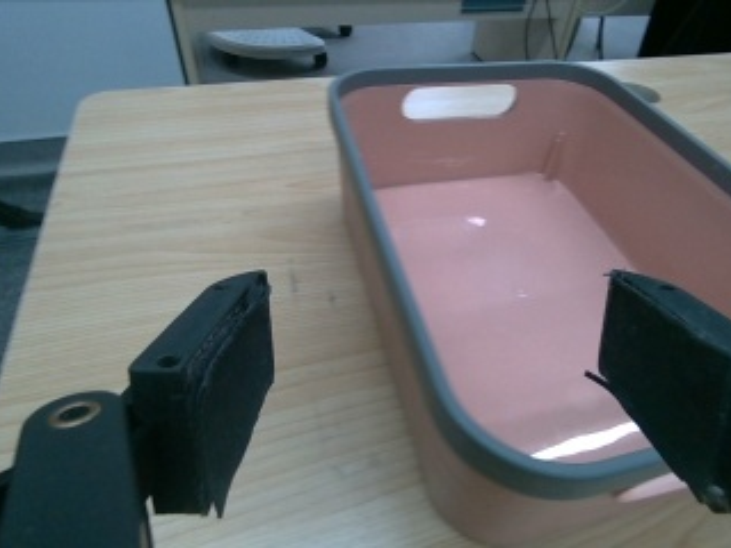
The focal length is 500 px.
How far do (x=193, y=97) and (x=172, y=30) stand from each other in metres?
0.974

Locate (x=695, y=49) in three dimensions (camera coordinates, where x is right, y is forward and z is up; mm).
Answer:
(900, 1303, 613)

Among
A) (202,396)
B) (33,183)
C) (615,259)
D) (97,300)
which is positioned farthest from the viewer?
(33,183)

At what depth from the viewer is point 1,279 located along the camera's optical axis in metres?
1.086

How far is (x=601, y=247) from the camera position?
1.075ft

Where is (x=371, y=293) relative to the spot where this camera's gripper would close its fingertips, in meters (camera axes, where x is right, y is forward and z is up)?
(-0.011, 0.159, -0.003)

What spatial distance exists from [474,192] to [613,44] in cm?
197.4

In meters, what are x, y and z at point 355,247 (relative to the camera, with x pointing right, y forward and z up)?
(-0.006, 0.320, 0.017)

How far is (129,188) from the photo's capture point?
1.194 ft

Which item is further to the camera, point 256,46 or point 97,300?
point 256,46

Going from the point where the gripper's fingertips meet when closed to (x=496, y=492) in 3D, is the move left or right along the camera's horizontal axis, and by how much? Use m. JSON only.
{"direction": "right", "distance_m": 0.026}

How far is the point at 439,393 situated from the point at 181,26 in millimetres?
1399

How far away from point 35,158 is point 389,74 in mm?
1391

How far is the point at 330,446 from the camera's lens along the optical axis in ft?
0.750

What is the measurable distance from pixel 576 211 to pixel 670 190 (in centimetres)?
7.9

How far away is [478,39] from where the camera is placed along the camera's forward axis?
2060 mm

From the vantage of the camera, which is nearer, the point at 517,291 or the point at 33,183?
the point at 517,291

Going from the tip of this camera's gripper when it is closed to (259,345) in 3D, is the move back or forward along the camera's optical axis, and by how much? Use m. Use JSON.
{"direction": "back", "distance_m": 0.020}

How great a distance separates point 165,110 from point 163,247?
0.612ft

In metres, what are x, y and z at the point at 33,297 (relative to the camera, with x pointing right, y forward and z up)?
(-0.189, 0.289, -0.014)

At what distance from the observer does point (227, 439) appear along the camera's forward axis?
0.254 ft

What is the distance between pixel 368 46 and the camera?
2056mm

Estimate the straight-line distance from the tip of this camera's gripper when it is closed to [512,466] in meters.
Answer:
0.057

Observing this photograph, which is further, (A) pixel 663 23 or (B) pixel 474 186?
(A) pixel 663 23

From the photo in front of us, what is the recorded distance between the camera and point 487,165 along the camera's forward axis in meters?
0.375

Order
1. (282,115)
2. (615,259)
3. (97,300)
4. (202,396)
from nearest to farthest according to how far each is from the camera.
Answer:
(202,396)
(97,300)
(615,259)
(282,115)

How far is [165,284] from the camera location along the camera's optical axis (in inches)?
11.75
